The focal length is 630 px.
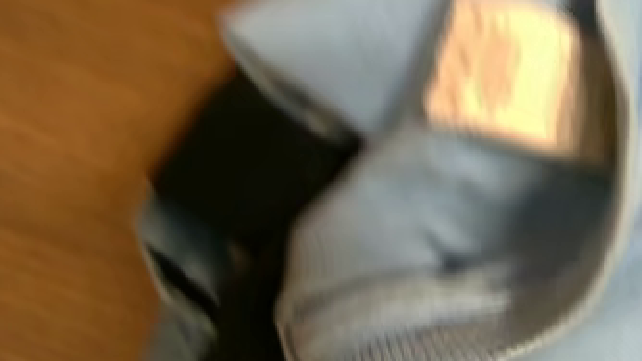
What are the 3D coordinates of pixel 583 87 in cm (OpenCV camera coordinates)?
(5.4, -1.9, 12.4)

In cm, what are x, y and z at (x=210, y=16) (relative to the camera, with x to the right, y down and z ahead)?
(-5.1, -7.7, 29.4)

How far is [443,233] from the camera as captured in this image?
12.6cm

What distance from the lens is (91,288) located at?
0.269 meters

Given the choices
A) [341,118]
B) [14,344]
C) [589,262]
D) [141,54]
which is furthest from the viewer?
[141,54]

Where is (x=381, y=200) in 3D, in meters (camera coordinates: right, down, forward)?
(0.013, 0.004, 0.127)

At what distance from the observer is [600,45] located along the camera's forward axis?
0.125 metres

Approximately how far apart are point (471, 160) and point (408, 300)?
0.031 metres

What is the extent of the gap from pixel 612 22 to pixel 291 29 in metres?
0.068

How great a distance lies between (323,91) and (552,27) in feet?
0.169

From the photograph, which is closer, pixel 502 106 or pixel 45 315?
pixel 502 106

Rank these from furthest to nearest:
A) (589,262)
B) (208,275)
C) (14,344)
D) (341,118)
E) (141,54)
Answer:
1. (141,54)
2. (14,344)
3. (208,275)
4. (341,118)
5. (589,262)

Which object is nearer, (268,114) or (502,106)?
(502,106)

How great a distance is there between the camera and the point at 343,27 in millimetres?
140

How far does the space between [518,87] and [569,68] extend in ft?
0.038

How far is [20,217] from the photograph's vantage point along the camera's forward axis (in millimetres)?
277

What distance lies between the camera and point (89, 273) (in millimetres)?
270

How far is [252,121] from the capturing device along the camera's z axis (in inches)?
6.12

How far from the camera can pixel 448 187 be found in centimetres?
12.6

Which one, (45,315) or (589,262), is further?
(45,315)

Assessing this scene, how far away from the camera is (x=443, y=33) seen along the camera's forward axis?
134mm

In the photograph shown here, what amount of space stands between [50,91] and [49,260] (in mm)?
76
